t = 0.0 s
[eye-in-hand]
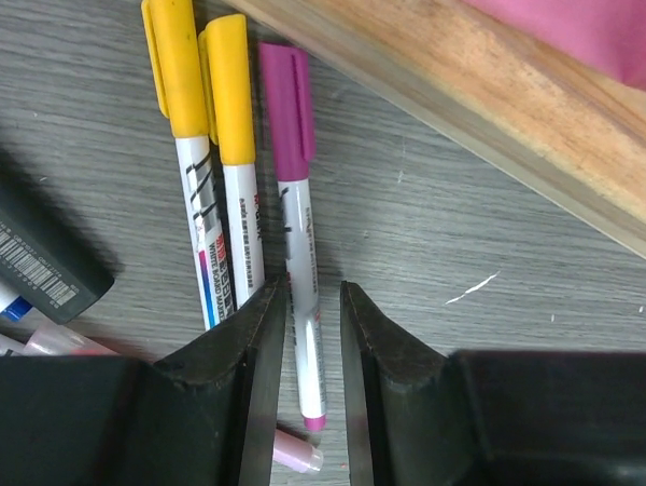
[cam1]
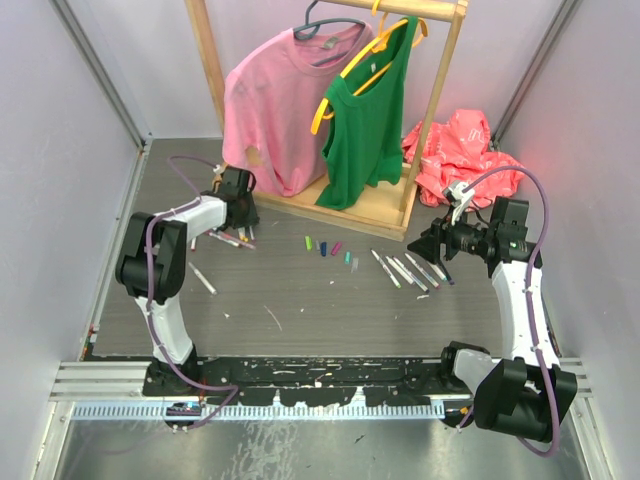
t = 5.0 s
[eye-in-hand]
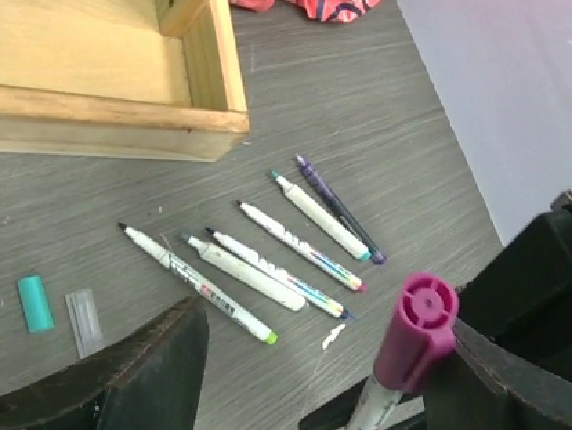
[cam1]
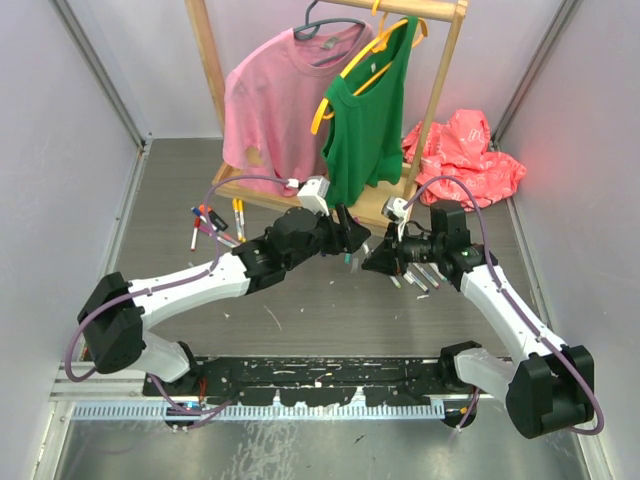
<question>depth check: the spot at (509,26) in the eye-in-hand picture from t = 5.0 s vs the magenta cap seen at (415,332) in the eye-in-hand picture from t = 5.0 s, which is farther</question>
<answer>The spot at (509,26) in the eye-in-hand picture from t = 5.0 s</answer>
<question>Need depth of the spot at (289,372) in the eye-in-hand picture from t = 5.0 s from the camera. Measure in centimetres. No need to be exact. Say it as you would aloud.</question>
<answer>Thirty-nine centimetres</answer>
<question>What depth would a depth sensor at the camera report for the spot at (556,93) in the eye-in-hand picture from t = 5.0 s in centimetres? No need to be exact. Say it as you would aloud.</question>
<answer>Fifty-seven centimetres</answer>
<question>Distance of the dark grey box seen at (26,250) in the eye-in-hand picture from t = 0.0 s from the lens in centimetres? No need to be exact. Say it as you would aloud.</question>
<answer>Thirteen centimetres</answer>
